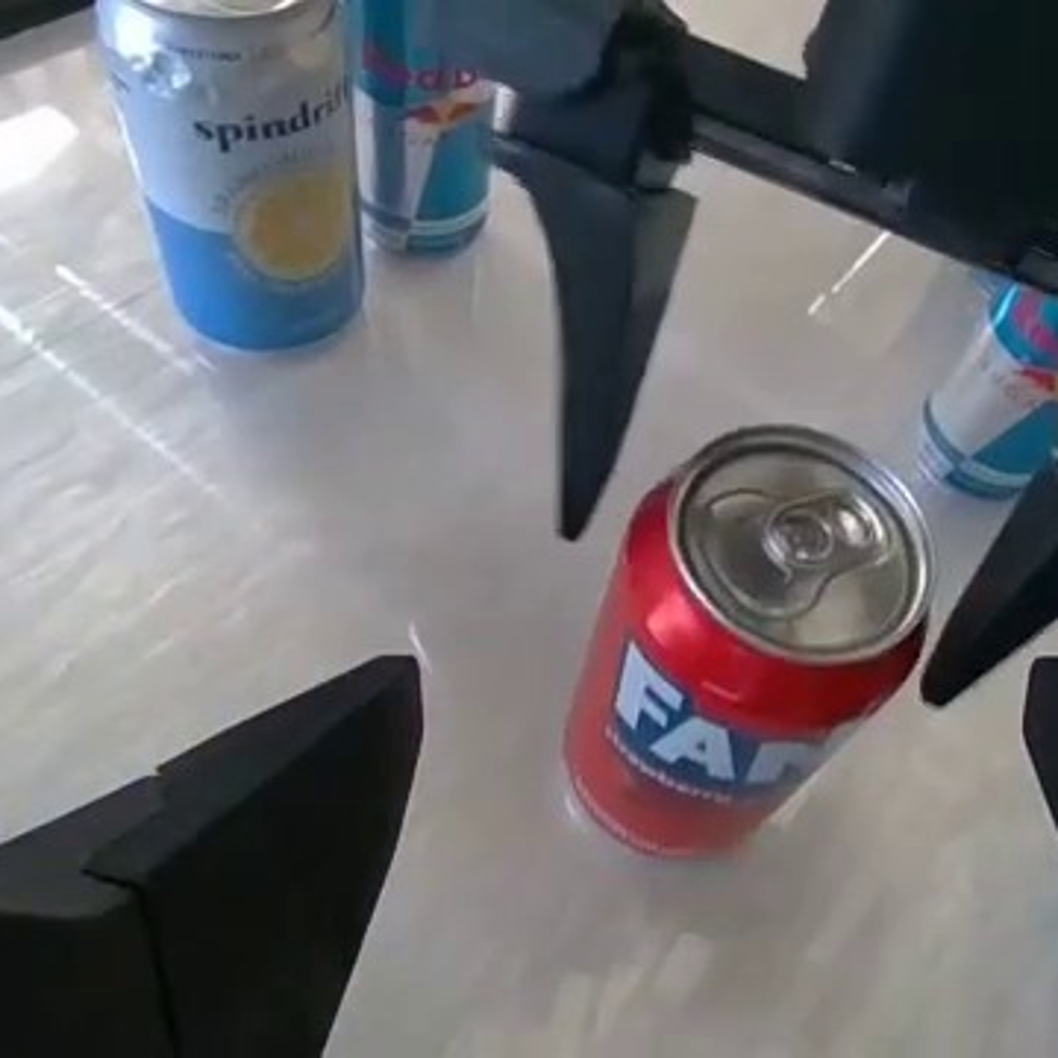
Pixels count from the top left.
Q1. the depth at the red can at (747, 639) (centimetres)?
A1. 17.5cm

